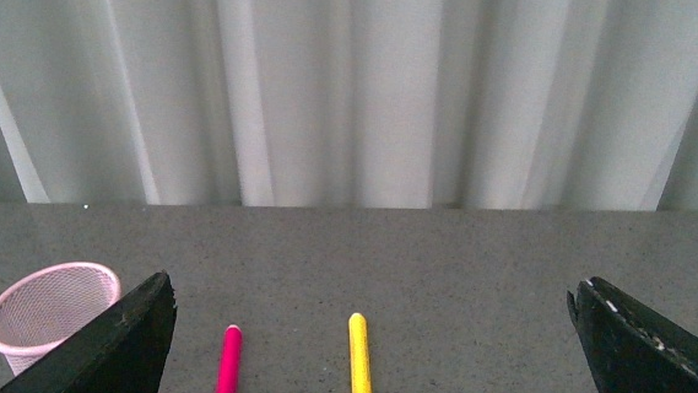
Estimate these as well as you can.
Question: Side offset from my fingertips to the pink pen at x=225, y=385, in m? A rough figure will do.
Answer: 0.09 meters to the left

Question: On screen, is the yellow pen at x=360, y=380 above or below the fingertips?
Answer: below

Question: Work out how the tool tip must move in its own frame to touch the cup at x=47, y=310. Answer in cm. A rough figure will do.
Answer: 22 centimeters to the left; 19 centimeters down; 19 centimeters forward

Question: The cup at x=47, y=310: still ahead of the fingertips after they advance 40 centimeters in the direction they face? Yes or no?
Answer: no

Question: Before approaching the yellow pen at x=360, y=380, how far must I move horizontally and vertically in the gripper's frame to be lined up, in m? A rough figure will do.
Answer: 0.02 meters to the right; 0.27 meters down

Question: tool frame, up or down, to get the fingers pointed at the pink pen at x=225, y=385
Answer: down

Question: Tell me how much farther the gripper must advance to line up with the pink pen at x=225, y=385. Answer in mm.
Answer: ~186 millimeters

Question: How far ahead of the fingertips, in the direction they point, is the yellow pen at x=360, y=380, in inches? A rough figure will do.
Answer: ~7 inches

